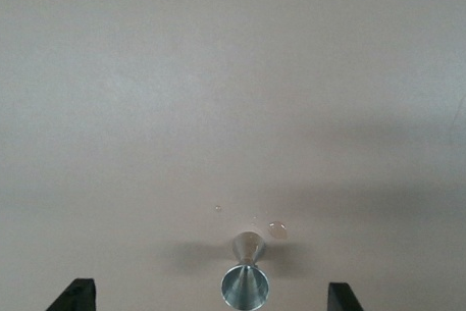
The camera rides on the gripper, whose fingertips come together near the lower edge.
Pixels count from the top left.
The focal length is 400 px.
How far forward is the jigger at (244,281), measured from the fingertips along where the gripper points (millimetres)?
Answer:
~232 mm
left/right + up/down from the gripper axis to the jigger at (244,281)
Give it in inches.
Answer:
right 0.7 in, down 3.6 in
